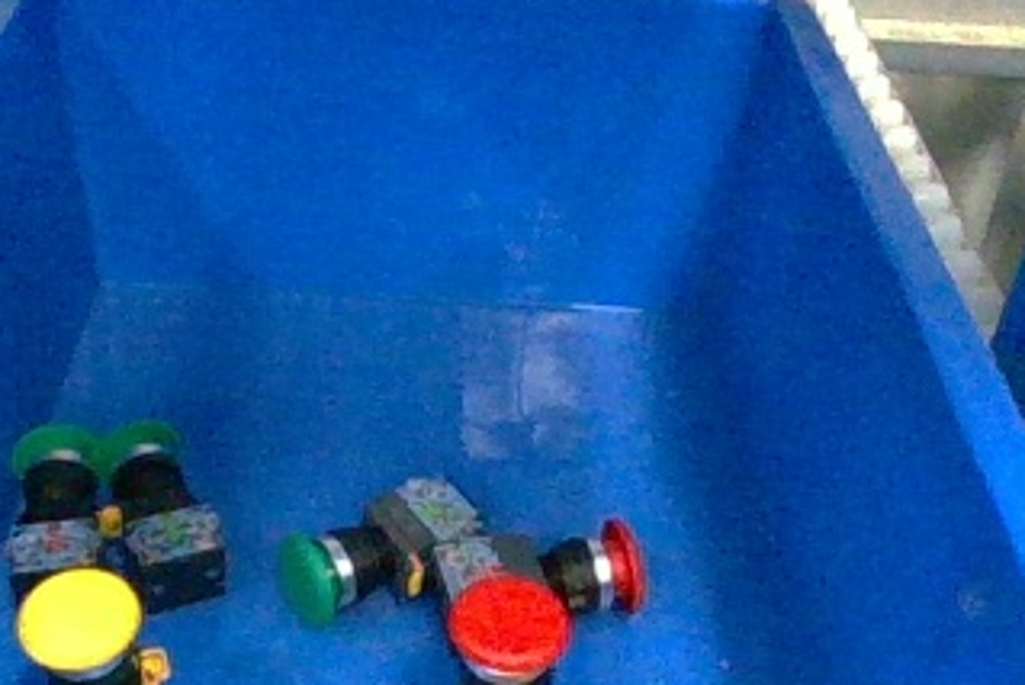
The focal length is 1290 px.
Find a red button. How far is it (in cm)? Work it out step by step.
Pixel: (509, 628)
Opposite edges: (467, 586), (551, 671)
Apparent size = sqrt((551 - 467)^2 + (671 - 586)^2) = 120 px
Physical size: about 4.2 cm
Distance = focal length * physical size / apparent size = 1290 * 4.2 / 120 = 45.1 cm
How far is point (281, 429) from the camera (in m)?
0.611
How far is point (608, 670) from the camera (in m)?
0.501
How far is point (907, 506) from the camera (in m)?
0.387
